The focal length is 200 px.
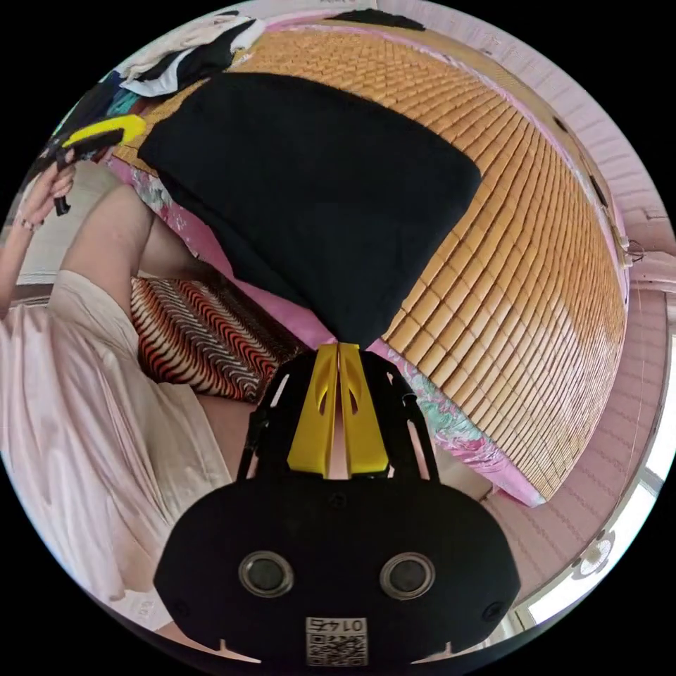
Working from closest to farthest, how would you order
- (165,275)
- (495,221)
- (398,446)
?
(398,446) → (495,221) → (165,275)

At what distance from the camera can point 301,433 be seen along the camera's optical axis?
0.069m

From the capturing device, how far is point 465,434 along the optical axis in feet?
0.891

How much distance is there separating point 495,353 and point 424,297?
0.490ft

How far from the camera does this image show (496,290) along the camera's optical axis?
0.224 metres

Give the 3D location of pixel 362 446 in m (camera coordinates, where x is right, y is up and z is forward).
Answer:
(0.009, -0.037, 0.065)

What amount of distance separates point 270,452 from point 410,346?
21.7cm

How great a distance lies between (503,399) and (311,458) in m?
0.353

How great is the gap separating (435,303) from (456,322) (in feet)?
0.135

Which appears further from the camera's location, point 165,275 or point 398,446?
point 165,275

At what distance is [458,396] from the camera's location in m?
0.253

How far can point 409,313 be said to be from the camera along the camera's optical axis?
23.4cm

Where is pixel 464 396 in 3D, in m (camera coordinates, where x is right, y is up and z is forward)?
(0.191, -0.078, 0.253)

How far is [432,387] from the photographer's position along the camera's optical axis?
25.5 cm

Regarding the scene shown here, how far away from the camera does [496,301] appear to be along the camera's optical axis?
0.745ft

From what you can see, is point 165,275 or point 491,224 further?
point 165,275

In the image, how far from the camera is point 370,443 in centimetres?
6.5

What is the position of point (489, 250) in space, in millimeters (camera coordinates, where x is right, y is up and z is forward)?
(218, 134, 213)

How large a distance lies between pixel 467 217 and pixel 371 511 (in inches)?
12.84

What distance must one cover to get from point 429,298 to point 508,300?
5.65 inches

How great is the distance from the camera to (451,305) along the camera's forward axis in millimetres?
230

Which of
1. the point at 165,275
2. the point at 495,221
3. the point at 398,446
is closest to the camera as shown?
the point at 398,446

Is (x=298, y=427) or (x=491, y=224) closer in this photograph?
(x=298, y=427)
